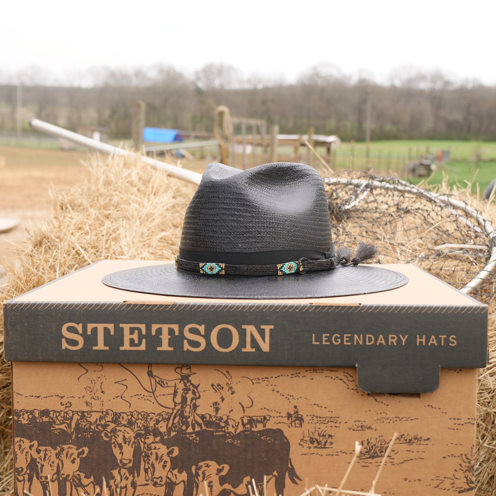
Please estimate the real-world length of the wide hat brim located at 256,285, taking its longest visible dimension.
Answer:
321 millimeters
Please tell me the depth of the black straw fedora hat located at 259,241 as seen from the camera.
Answer:
814 millimeters
